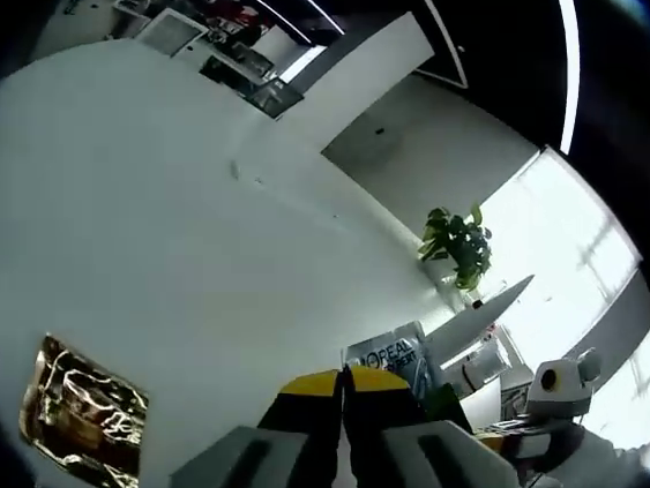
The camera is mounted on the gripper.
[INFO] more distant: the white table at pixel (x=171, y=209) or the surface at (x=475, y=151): the surface at (x=475, y=151)
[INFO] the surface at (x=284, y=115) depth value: 237.2 centimeters
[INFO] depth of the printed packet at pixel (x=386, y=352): 14.8 centimeters
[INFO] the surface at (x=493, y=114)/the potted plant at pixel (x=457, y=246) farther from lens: the surface at (x=493, y=114)
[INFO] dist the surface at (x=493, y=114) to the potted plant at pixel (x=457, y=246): 269.1 centimeters
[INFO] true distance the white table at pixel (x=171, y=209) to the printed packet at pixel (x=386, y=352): 20.3 centimeters
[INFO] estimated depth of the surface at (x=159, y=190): 17.9 centimeters
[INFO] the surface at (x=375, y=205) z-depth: 112.5 centimeters
